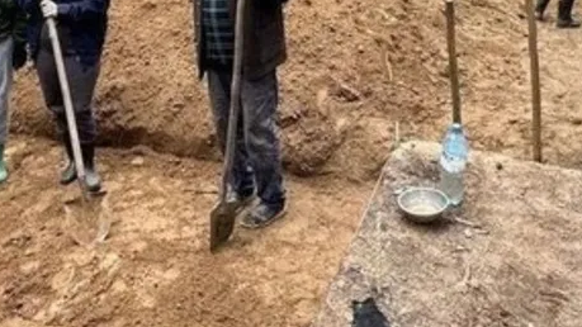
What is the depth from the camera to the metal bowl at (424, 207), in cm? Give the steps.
Edges: (396, 205), (452, 205)
Actual size across the view ≈ 25.3 cm
Size in pixels = 452 - 396 = 56 px
Focal length ≈ 790 px
Distance from the camera = focal length × actual size / size in pixels = 790 × 25.3 / 56 = 356.9 cm
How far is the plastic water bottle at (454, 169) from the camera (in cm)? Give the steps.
Edges: (460, 123), (451, 204)
Actual size across the view ≈ 37.7 cm
Size in pixels = √((460 - 451)² + (204 - 123)²) = 81 px
Distance from the camera = focal length × actual size / size in pixels = 790 × 37.7 / 81 = 367.7 cm
